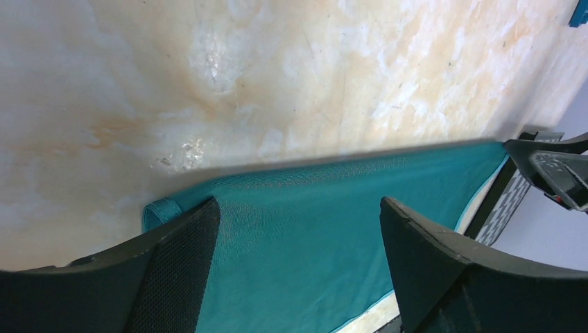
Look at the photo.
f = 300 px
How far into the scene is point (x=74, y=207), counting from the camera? 11.1 centimetres
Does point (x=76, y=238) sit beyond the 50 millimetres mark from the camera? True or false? True
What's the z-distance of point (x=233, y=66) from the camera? 12.5 centimetres
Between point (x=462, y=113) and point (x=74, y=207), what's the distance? 32.1 centimetres
